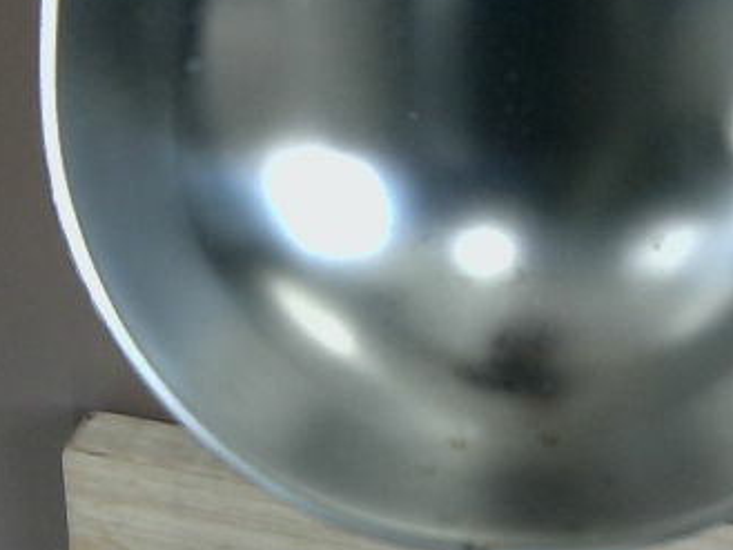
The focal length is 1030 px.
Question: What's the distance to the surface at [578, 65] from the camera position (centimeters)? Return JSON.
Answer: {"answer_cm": 13.6}

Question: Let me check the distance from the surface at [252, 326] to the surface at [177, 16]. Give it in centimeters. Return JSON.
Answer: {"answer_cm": 4.4}

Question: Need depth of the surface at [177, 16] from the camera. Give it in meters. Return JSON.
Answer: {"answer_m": 0.140}

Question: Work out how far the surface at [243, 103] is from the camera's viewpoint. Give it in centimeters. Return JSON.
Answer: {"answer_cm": 14.0}

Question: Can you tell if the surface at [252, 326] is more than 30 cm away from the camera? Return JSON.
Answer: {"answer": false}

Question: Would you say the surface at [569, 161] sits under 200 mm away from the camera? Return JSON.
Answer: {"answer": true}

